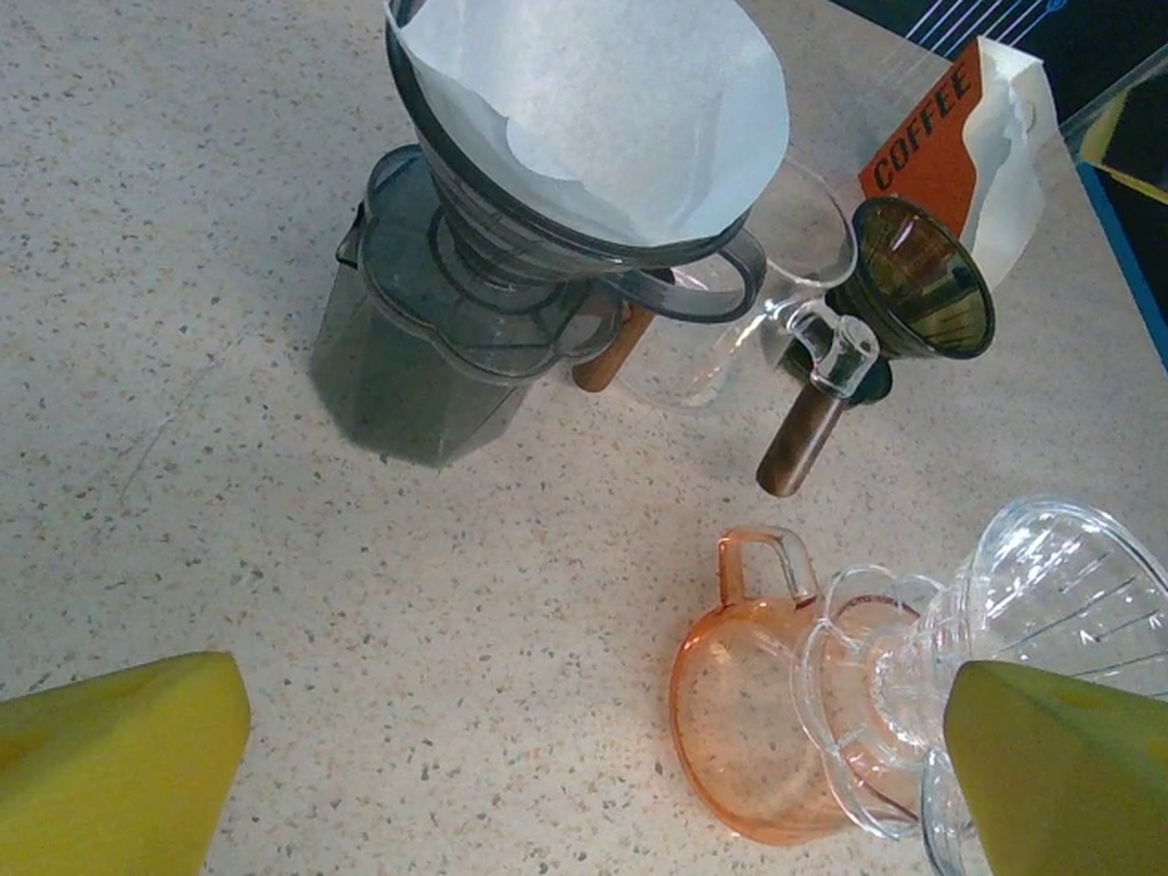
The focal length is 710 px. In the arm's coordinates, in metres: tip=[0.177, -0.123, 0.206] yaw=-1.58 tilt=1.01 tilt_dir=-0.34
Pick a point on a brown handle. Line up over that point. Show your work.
Brown handle: at (800, 448)
Going straight down, the gripper lands at: (341, 749)
Gap right in the picture ≈ 0.176 m
Gap up in the picture ≈ 0.132 m
Picture right, in the arm's axes = (cos(yaw), sin(yaw)) = (cos(-1.58), sin(-1.58)) = (-0.009, -1.000)
Picture up, in the arm's axes = (-sin(yaw), cos(yaw)) = (1.000, -0.009)
Move = gap right × picture right + gap up × picture up = 0.176 × (-0.009, -1.000) + 0.132 × (1.000, -0.009) = (0.130, -0.177) m
Target = tip + move = (0.177, -0.123) + (0.130, -0.177) = (0.307, -0.300) m
Length of the move = √(0.130² + (-0.177)²) = 0.220 m
Lined up already (within 0.02 m)? 0.220 ≥ 0.02, so no
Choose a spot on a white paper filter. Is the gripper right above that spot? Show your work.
White paper filter: at (584, 110)
Going straight down, the gripper lands at: (341, 749)
Gap right in the picture ≈ 0.016 m
Gap up in the picture ≈ 0.163 m
Picture right, in the arm's axes = (cos(yaw), sin(yaw)) = (cos(-1.58), sin(-1.58)) = (-0.009, -1.000)
Picture up, in the arm's axes = (-sin(yaw), cos(yaw)) = (1.000, -0.009)
Move = gap right × picture right + gap up × picture up = 0.016 × (-0.009, -1.000) + 0.163 × (1.000, -0.009) = (0.163, -0.017) m
Target = tip + move = (0.177, -0.123) + (0.163, -0.017) = (0.340, -0.140) m
Length of the move = √(0.163² + (-0.017)²) = 0.164 m
Lined up (within 0.02 m)? 0.164 ≥ 0.02, so no
